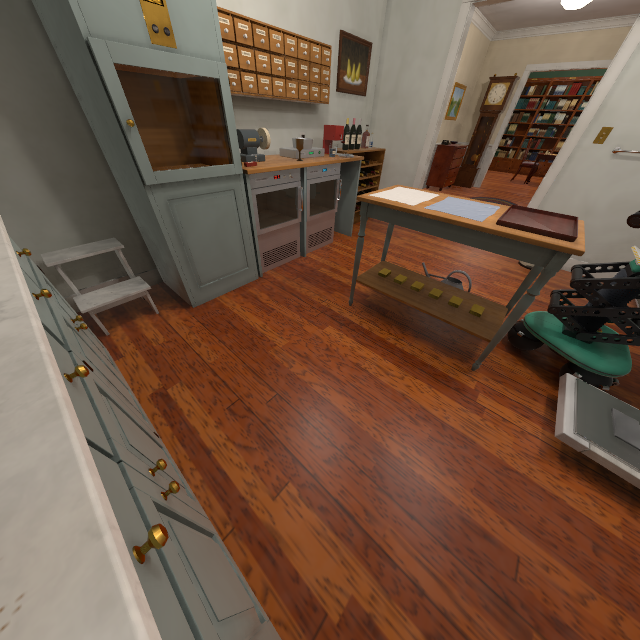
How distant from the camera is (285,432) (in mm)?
1181

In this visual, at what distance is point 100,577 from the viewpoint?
0.653 ft

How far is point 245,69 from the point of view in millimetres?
1743

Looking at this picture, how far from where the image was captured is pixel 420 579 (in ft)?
2.686

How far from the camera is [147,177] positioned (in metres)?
1.296

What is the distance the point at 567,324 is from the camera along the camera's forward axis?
1390 mm

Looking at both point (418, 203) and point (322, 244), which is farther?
point (322, 244)

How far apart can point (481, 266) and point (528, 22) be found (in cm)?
549.3

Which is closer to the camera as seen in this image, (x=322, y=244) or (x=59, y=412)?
(x=59, y=412)

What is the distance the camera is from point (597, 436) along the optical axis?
104.2cm

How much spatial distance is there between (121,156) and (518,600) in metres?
2.679

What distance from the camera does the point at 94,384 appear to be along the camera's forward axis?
2.020 feet

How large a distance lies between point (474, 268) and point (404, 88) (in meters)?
2.406

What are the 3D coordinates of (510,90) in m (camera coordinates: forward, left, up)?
(4.836, -3.982, 4.797)

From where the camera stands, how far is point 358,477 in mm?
1045

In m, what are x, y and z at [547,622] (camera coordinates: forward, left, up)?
(0.759, -0.746, -0.992)

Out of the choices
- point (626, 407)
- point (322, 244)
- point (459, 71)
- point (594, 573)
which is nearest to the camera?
point (594, 573)

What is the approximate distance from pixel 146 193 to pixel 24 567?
166.3 cm

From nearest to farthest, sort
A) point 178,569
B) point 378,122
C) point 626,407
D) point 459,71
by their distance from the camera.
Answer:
1. point 178,569
2. point 626,407
3. point 378,122
4. point 459,71

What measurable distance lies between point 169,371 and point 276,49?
2.550 metres

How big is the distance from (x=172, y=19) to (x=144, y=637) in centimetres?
202.2

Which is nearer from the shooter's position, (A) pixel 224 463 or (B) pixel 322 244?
(A) pixel 224 463

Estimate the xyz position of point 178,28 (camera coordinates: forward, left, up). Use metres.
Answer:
(1.144, 0.700, 1.442)
